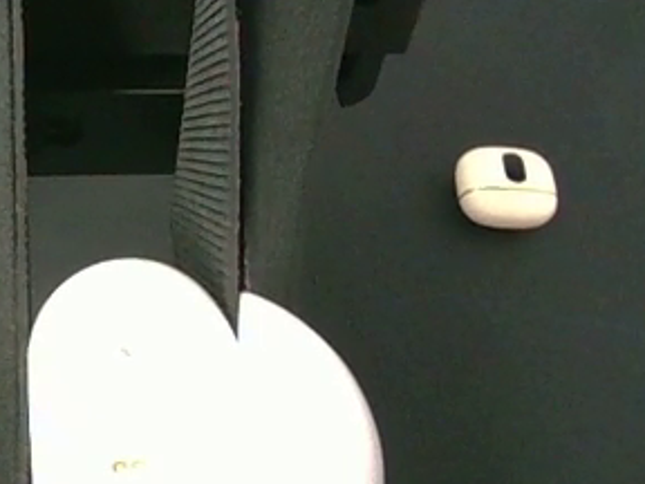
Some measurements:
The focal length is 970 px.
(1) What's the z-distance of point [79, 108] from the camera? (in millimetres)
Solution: 160 mm, roughly.
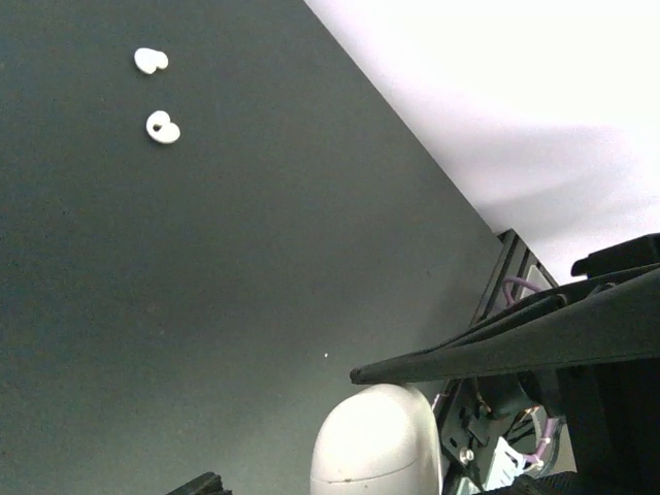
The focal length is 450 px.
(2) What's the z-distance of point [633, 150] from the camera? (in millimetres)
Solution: 561 mm, roughly.
